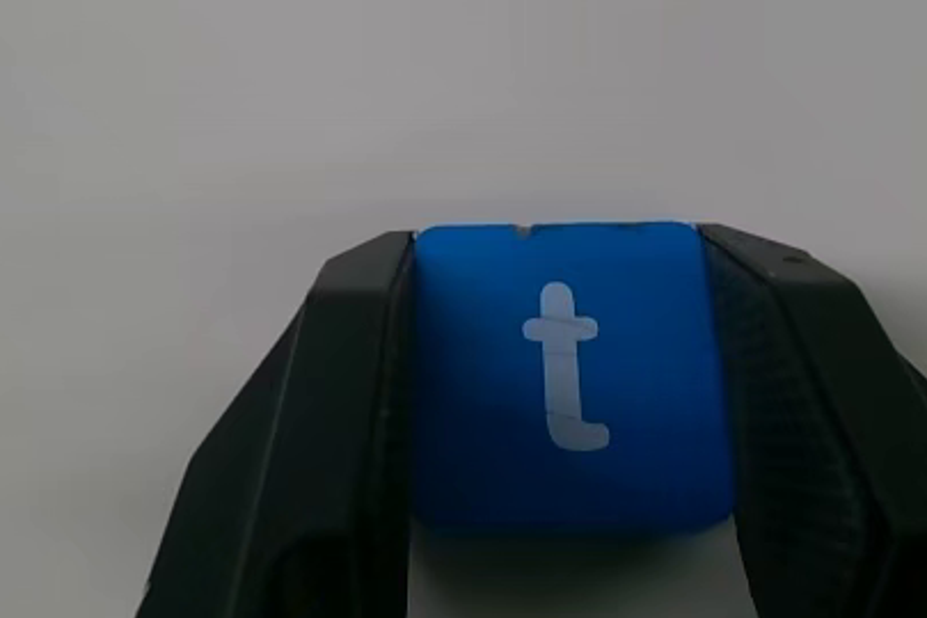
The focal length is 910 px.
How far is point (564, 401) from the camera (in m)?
0.087
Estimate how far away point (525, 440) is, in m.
0.086
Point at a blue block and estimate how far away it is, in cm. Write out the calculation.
Pixel: (571, 403)
Endpoints: (573, 225), (573, 532)
Apparent span = 532 - 225 = 307 px
Real span ≈ 3.0 cm
Depth = focal length · real span / apparent span = 910 · 3.0 / 307 = 8.9 cm
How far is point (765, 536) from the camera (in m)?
0.075
